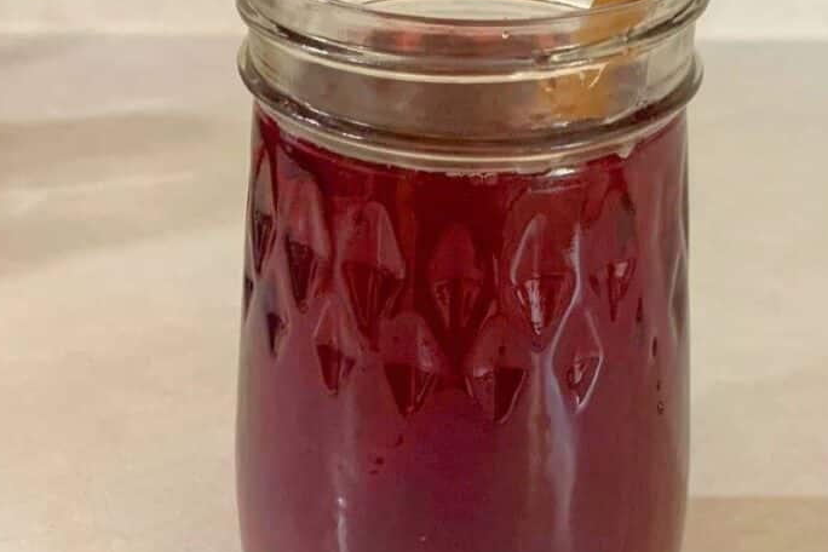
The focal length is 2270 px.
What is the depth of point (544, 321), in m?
0.36
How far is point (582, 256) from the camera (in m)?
0.36
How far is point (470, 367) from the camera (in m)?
0.36
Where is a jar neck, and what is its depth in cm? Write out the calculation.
Position in the image: (461, 27)
Opposite edges: (237, 5), (695, 53)
Apparent size = √((695 − 237)² + (53 − 5)²) = 461 px
Physical size ≈ 7.3 cm
Distance = focal length × physical size / apparent size = 2270 × 7.3 / 461 = 35.9 cm
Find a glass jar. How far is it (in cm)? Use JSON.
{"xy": [460, 303], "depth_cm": 35.5}
